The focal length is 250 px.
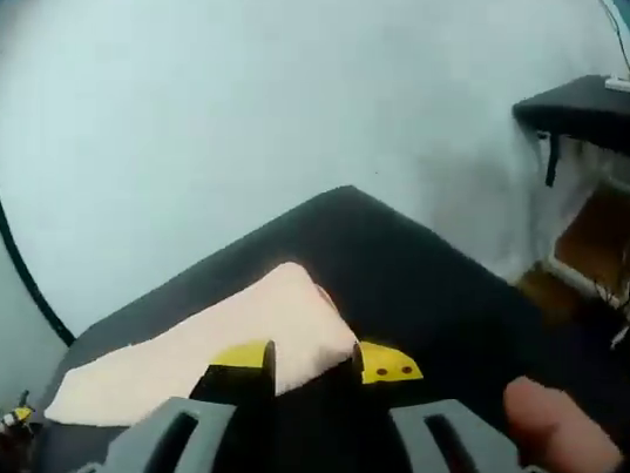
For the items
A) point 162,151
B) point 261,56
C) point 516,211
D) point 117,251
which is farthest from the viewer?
point 516,211

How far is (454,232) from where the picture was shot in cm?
67.6

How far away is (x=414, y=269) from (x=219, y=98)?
1.646ft

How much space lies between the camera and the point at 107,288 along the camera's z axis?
585mm

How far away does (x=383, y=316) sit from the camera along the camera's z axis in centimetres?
19.7

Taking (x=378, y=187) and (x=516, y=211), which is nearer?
(x=378, y=187)

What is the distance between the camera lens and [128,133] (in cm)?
44.4

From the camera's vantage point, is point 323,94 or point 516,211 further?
point 516,211

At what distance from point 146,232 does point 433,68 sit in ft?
2.75

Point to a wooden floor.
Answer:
[601, 236]

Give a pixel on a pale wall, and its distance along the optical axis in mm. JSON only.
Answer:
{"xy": [296, 89], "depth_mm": 461}

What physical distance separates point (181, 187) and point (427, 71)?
25.60 inches

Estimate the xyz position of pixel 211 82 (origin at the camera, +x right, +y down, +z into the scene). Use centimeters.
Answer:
(-22.5, -33.2, 43.0)

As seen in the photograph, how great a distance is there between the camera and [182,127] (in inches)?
18.32

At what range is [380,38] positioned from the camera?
1.326 ft

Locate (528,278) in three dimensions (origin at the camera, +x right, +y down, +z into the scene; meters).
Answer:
(0.994, 0.206, 0.828)

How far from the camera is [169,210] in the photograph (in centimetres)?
54.0

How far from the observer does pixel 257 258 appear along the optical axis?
1.403 ft

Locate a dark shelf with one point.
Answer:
(589, 107)

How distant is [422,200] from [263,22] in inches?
23.04
